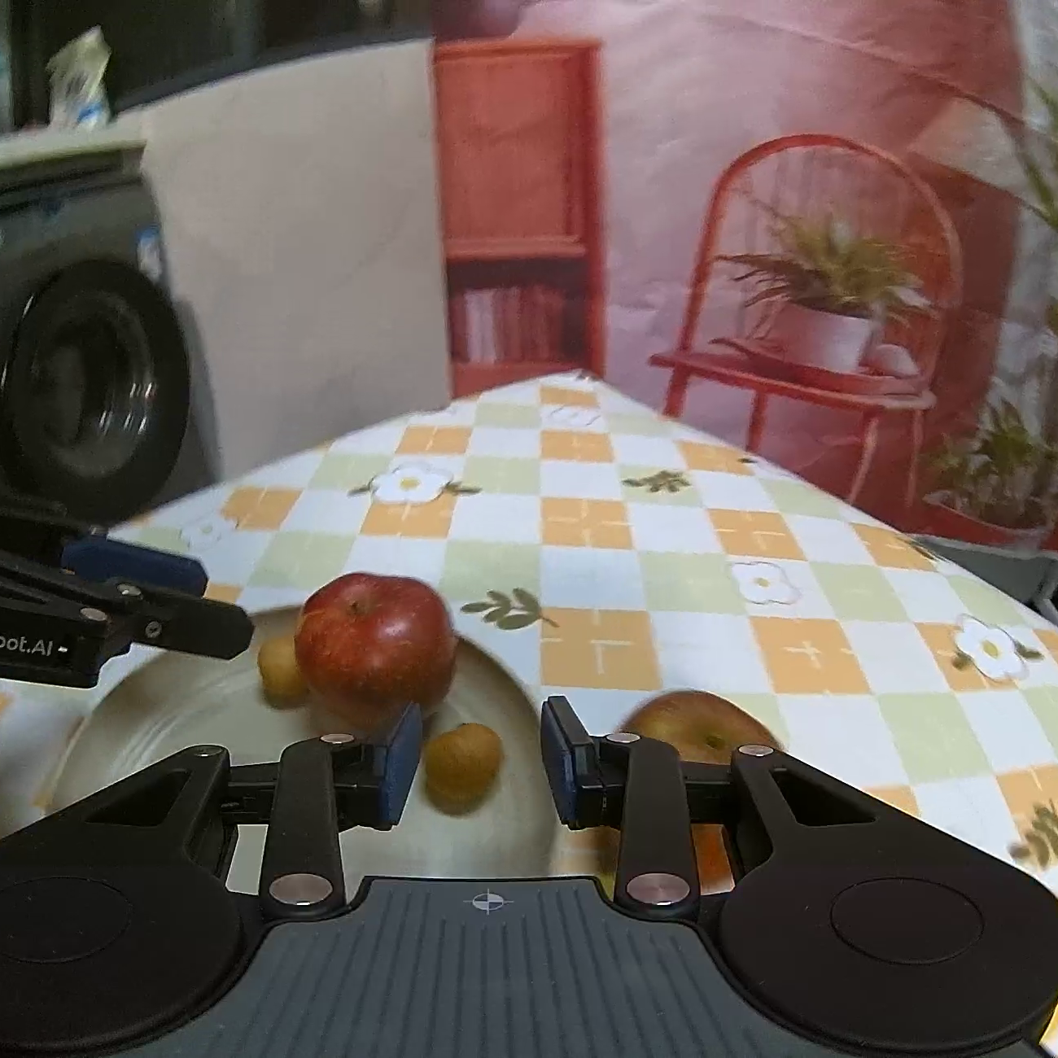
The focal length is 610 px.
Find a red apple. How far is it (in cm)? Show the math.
Position in the image: (375, 640)
Endpoints: (301, 669), (452, 624)
Size in pixels = sqrt((452 - 301)^2 + (669 - 624)^2) = 158 px
Actual size ≈ 5.8 cm
Distance = focal length * actual size / size in pixels = 610 * 5.8 / 158 = 22.4 cm
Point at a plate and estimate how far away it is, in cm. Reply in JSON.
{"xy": [176, 703], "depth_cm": 24.4}
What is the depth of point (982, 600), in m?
0.30
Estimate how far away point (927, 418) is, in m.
0.73
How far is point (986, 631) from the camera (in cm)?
27.5
